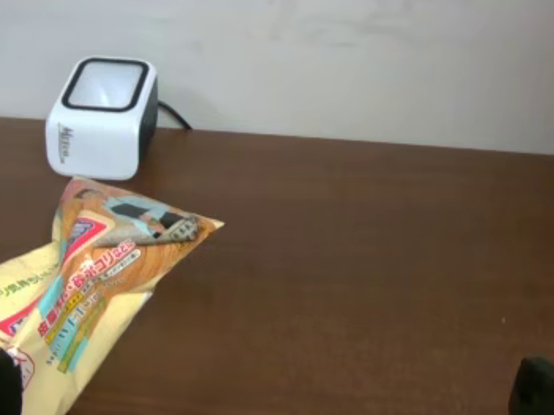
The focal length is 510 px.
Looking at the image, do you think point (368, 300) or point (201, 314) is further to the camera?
point (368, 300)

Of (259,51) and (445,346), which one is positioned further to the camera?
(259,51)

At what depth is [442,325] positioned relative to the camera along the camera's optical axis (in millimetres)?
361

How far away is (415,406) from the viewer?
0.984 feet

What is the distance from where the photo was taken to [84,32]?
561mm

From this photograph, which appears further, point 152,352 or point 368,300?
point 368,300

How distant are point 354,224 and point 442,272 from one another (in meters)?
0.088

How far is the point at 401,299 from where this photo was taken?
0.380m

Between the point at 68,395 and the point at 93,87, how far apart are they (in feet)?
1.055

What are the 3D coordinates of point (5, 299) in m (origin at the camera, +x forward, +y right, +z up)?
(0.311, -0.167, -0.056)

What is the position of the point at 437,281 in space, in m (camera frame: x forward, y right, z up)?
(0.403, 0.125, -0.057)

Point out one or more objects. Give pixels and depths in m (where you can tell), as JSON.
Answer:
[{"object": "yellow packet", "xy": [63, 297]}, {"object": "wall", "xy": [396, 5], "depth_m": 0.546}, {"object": "scanner", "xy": [100, 119], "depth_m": 0.472}]

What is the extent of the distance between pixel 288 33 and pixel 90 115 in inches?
9.17

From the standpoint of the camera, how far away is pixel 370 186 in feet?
1.737

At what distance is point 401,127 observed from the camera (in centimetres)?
62.1

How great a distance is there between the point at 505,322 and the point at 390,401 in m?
0.121

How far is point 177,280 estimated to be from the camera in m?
0.379

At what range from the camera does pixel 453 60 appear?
578mm
